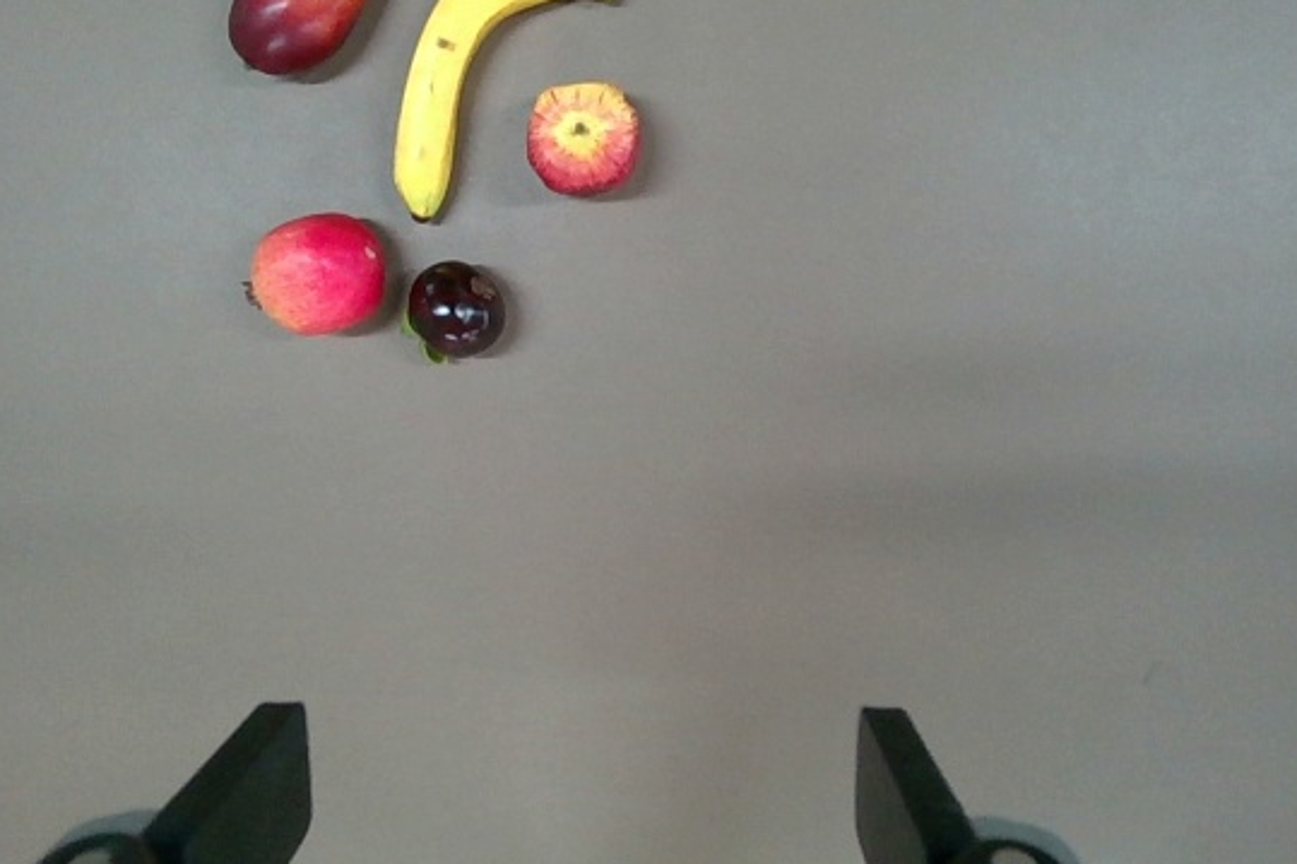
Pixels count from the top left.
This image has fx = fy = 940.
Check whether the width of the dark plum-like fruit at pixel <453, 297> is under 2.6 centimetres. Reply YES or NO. NO
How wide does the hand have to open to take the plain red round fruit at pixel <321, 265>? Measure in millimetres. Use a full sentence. The real width of the plain red round fruit at pixel <321, 265> is roughly 78 millimetres.
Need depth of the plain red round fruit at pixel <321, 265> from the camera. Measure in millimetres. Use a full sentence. The range from the camera to the plain red round fruit at pixel <321, 265> is 555 millimetres.
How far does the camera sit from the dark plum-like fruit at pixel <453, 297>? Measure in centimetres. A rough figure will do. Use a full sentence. Seen from the camera, the dark plum-like fruit at pixel <453, 297> lies at a depth of 57 centimetres.
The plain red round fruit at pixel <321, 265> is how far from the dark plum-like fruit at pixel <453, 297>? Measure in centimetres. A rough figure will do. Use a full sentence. The vector from the dark plum-like fruit at pixel <453, 297> to the plain red round fruit at pixel <321, 265> has a length of 8 centimetres.
